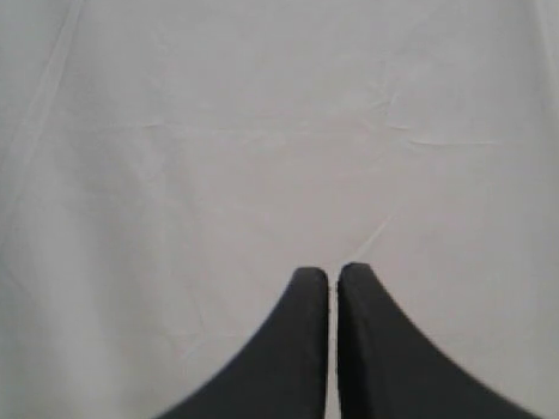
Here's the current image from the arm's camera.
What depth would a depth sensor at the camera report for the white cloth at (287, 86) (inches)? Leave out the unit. 29.6
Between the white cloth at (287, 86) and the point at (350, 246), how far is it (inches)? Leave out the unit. 8.7
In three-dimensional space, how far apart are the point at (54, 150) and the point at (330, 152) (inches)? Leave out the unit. 13.9
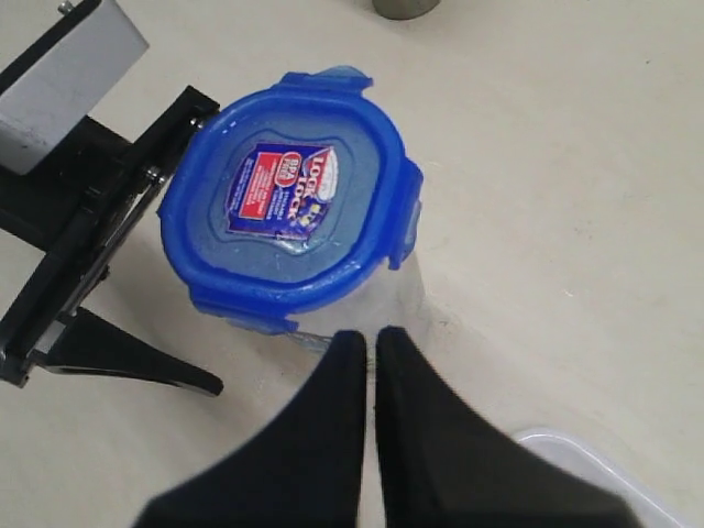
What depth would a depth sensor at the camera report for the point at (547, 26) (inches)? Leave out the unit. 15.2
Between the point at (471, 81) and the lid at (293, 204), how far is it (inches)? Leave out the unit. 10.5
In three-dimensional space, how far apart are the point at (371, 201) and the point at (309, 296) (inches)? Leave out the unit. 1.2
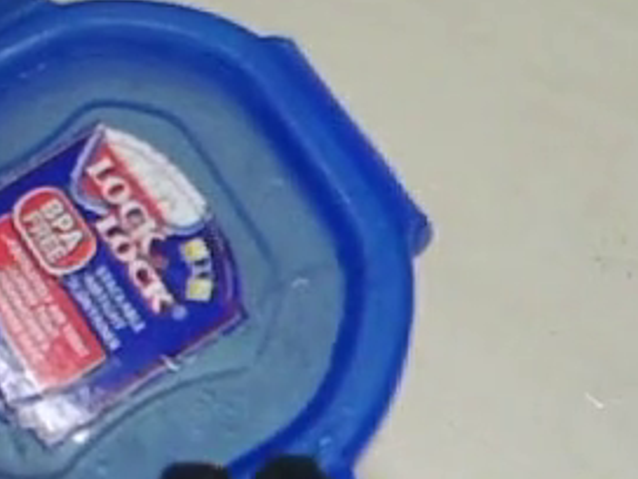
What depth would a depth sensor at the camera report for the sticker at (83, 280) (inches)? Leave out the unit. 5.4
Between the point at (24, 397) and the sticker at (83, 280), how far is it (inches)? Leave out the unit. 0.6
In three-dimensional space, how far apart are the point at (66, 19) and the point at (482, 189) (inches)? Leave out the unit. 7.8
